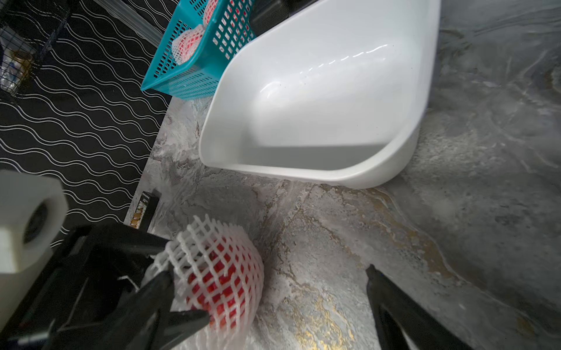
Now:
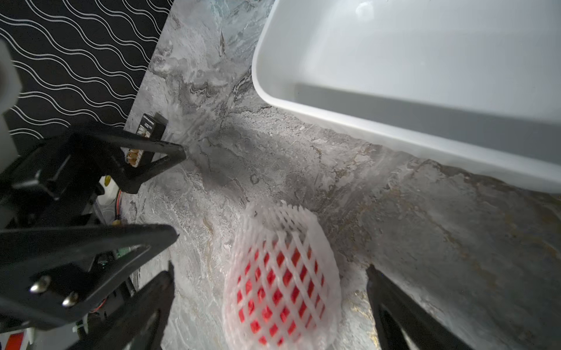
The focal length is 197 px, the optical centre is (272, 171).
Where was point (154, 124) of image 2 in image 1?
[149, 198]
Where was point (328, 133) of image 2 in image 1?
[260, 178]
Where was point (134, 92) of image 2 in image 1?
[139, 176]
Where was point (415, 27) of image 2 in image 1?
[300, 99]
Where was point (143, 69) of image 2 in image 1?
[146, 157]
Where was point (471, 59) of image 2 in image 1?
[328, 113]
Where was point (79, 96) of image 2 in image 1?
[95, 188]
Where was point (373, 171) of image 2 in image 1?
[287, 199]
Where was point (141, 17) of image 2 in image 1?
[146, 120]
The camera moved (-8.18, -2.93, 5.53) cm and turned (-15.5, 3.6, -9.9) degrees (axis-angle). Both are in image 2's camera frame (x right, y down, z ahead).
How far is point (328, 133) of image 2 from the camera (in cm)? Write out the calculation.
In image 1: (260, 178)
Lens distortion: small
With the camera's turn undone = (260, 178) rotated by (15.5, -3.6, 9.9) degrees = (251, 121)
Disparity in x = 251 - 328 = -77 px
Pixels from centre = 251 - 272 = -21 px
Depth = (focal length * move right - pixels from centre * move ahead) / disparity = (197 * (-8.18) - (-21) * 5.53) / (-77) = (-1611.46 - (-116.13)) / (-77) = -1495.33 / (-77) = 19.4 cm
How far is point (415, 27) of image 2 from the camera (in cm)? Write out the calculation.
In image 1: (300, 99)
Lens distortion: small, but non-square pixels can throw off triangulation
Estimated depth ~ 16.7 cm
